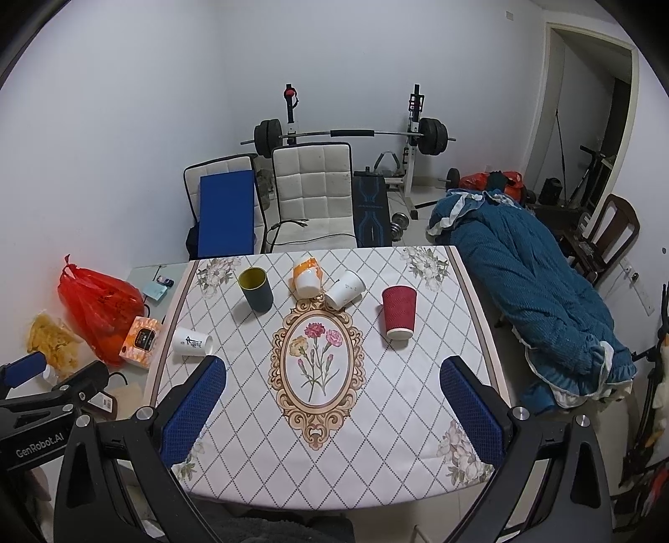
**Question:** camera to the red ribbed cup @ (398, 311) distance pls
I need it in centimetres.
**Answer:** 52.1 cm.

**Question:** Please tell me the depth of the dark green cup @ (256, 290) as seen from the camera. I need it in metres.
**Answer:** 0.555 m.

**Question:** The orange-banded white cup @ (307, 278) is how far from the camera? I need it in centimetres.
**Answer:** 60.4 cm.

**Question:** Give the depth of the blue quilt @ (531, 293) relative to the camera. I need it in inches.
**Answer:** 38.8 in.

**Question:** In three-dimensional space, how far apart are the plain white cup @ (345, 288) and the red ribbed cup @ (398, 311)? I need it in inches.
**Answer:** 5.1 in.

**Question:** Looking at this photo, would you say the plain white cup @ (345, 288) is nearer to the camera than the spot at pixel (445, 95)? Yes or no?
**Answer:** Yes.

